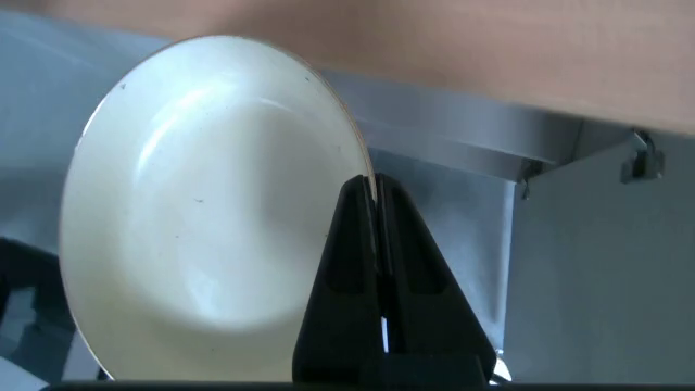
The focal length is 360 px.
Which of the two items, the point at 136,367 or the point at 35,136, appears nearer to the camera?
the point at 136,367

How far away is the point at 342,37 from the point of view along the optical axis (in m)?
0.193

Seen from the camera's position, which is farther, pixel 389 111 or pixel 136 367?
pixel 389 111

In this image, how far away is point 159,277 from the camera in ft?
0.529

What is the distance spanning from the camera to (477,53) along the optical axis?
0.175 m

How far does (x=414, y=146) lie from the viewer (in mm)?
787

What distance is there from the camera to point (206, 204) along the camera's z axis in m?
0.163

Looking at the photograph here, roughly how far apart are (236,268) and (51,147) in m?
0.649

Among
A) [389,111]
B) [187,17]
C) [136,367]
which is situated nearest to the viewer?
[136,367]

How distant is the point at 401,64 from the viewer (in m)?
0.185

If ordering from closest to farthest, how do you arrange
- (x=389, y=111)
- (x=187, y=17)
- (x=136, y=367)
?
(x=136, y=367) → (x=187, y=17) → (x=389, y=111)

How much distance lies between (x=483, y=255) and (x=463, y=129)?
1.540ft

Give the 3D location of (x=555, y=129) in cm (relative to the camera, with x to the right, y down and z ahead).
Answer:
(27.8, -8.7, 47.2)

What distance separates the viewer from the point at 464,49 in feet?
0.581

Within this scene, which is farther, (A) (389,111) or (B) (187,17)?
(A) (389,111)

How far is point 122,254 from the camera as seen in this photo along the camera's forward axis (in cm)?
15.9

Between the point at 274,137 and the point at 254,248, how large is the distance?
5.0cm

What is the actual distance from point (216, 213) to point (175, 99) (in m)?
0.053

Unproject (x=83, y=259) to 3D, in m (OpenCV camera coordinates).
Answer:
(-0.110, 0.027, 0.148)

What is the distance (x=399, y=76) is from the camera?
185 mm

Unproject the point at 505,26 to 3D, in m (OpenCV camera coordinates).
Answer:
(0.078, -0.083, 0.173)

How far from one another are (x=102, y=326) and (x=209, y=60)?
0.116m
